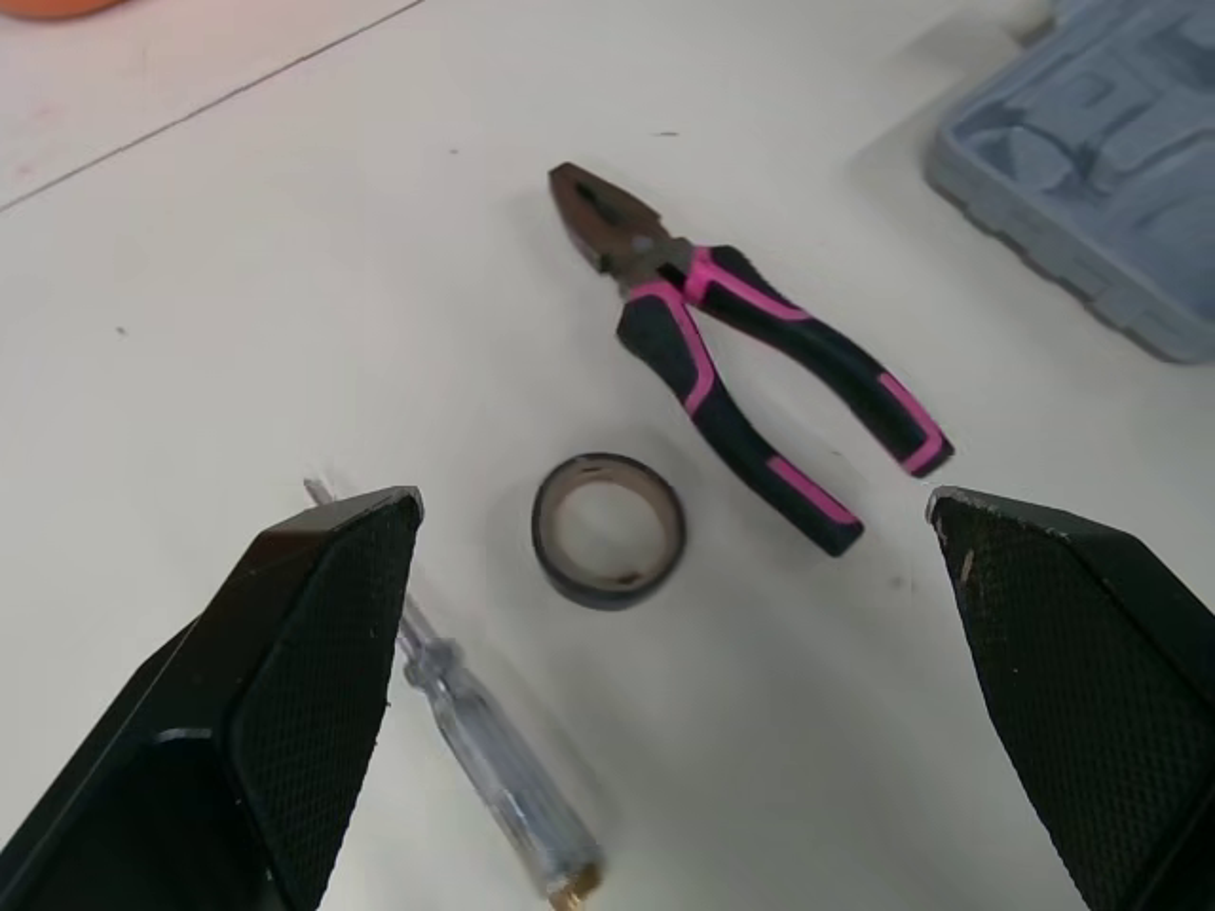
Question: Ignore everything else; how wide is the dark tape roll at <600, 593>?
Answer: 44 millimeters.

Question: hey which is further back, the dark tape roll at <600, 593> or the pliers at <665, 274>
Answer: The pliers.

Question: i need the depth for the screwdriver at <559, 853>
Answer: 171 millimeters.

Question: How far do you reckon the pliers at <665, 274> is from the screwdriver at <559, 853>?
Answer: 163 millimeters.

